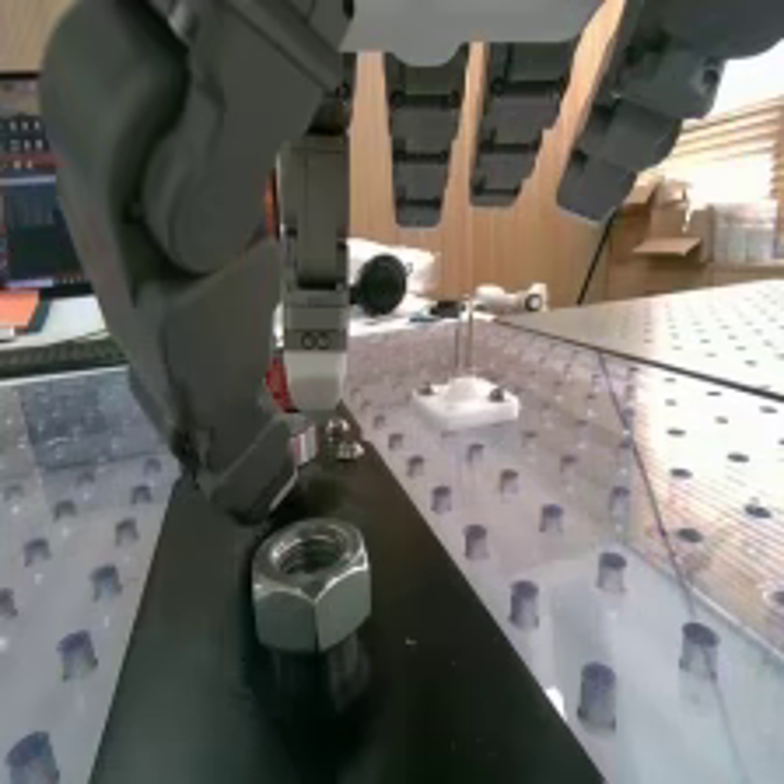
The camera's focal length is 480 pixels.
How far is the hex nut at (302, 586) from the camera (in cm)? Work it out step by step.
True size ≈ 1.8 cm
Edge pixels: (253, 586), (369, 586)
Size in the image = 369 - 253 = 116 px
Distance = focal length × true size / size in the image = 480 × 1.8 / 116 = 7.4 cm
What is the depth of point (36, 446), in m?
0.23
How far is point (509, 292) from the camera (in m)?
2.94
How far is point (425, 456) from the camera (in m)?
0.18
